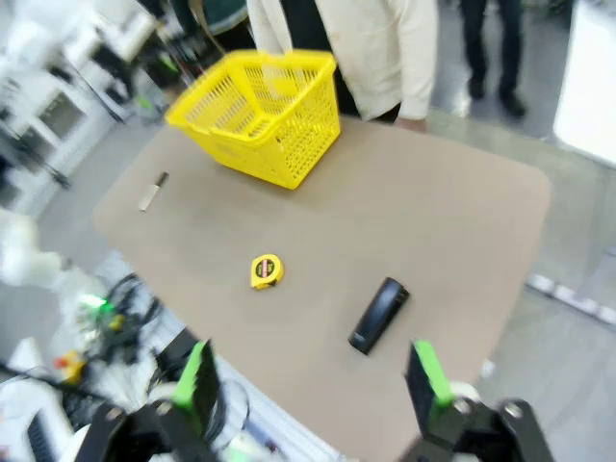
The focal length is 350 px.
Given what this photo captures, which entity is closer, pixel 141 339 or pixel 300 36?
pixel 300 36

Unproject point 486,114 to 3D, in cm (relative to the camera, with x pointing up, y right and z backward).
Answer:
(76.7, 108.9, -184.8)

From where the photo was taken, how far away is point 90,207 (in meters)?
2.915

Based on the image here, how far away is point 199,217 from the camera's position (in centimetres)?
80.4

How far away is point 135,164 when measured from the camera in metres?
1.080

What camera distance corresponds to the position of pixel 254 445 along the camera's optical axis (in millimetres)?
614

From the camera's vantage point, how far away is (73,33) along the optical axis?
39.6cm

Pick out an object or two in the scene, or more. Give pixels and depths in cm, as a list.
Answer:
- stapler (378, 315): 48.8 cm
- basket (261, 115): 90.9 cm

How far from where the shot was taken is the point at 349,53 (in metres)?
0.741

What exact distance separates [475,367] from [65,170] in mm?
4677

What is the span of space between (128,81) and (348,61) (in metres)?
0.504

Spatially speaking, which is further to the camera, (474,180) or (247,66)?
(247,66)

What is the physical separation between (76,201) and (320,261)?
3.556m

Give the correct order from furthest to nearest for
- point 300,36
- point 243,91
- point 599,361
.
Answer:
point 599,361 → point 243,91 → point 300,36

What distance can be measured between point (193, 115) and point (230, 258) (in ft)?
1.222

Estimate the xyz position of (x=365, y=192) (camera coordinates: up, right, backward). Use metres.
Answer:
(0.090, 0.110, -0.666)

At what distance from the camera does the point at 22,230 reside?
0.722 metres

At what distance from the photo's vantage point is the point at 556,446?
91.7cm
